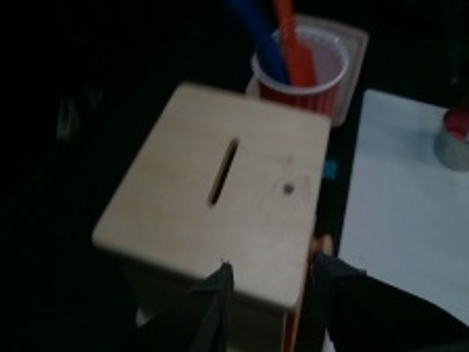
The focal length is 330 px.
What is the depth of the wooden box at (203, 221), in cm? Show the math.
Actual size ≈ 15.6 cm
Edge pixels: (113, 199), (307, 248)
Apparent size = √((307 - 113)² + (248 - 199)²) = 200 px
Distance = focal length × actual size / apparent size = 330 × 15.6 / 200 = 25.7 cm
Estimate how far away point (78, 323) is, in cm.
32.9
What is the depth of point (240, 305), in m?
0.24
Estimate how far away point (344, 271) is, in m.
0.12
